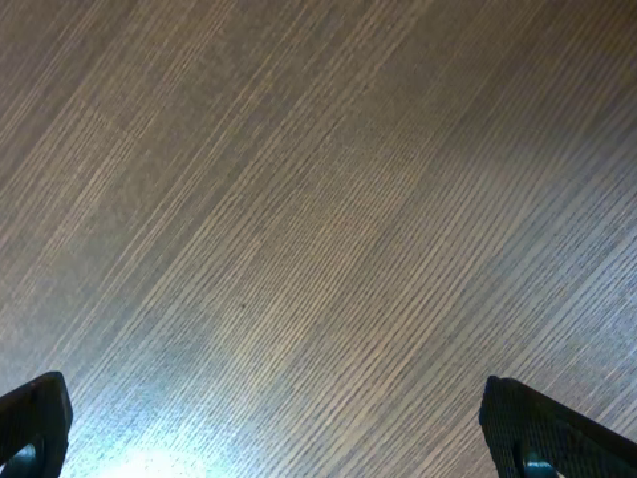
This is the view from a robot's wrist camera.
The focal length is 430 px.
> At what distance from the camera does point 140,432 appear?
24.2 centimetres
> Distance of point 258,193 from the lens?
24.0 centimetres
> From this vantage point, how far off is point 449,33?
23.2 centimetres
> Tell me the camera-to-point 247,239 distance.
24.0 centimetres
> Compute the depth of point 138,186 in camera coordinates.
24.8 centimetres
